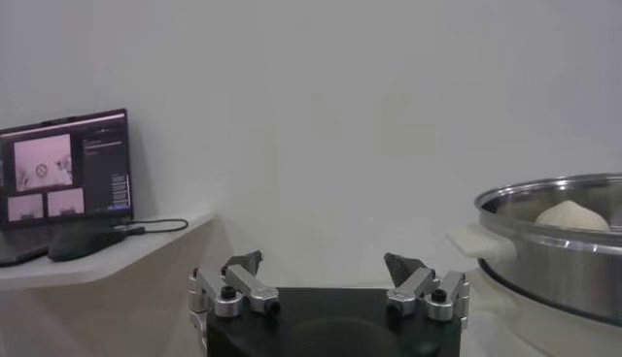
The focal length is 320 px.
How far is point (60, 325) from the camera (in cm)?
83.0
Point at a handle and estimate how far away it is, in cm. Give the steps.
Position in the image: (478, 242)
Endpoints: (455, 231), (511, 259)
Size in the image = √((511 − 455)² + (259 − 231)²) = 63 px
Actual size ≈ 6.5 cm
Depth = focal length × actual size / size in the image = 320 × 6.5 / 63 = 33.0 cm
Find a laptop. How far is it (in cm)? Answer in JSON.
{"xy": [65, 179], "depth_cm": 72.9}
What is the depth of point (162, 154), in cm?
73.6
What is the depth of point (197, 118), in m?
0.717
